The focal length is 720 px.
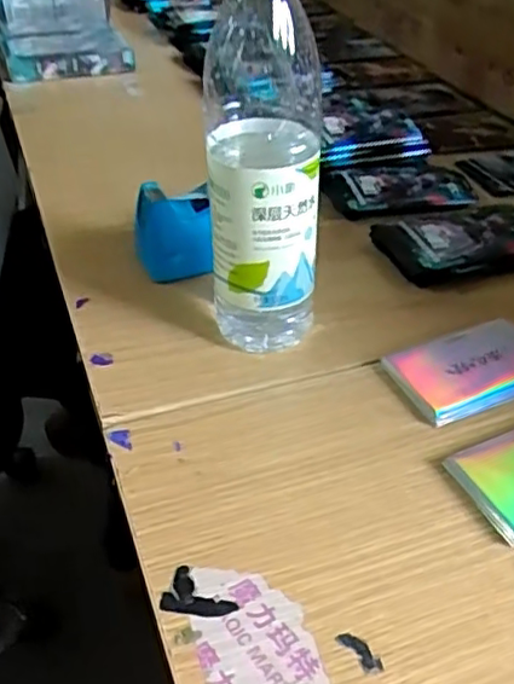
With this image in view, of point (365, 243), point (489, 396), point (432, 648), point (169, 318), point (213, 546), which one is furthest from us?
point (365, 243)

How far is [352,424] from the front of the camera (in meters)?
0.409

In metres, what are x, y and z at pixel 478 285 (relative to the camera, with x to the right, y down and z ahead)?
(0.162, -0.041, 0.524)

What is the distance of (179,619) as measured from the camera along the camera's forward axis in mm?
313

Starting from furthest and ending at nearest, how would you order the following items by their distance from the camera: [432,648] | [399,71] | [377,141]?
[399,71] > [377,141] > [432,648]

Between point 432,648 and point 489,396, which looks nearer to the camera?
point 432,648

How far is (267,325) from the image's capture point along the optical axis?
446 mm

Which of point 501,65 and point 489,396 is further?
point 501,65

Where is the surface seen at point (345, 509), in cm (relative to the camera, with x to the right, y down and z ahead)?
(4.5, 8.6, 36.3)

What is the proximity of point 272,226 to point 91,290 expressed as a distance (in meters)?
0.168

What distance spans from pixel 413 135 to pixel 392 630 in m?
0.484

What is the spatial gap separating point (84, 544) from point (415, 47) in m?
0.860

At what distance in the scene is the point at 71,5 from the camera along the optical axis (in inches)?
38.82

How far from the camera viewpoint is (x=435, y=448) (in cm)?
39.4

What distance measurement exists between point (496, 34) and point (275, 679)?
0.741m

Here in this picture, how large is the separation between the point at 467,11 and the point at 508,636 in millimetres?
740

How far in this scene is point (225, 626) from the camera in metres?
0.310

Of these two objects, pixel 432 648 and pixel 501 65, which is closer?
pixel 432 648

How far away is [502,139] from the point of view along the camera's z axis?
75.2 centimetres

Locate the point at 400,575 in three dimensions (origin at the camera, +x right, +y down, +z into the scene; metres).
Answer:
(0.068, 0.111, 0.331)

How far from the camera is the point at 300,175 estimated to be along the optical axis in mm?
390

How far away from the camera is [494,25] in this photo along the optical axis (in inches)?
31.67

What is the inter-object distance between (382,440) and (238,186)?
0.521 ft
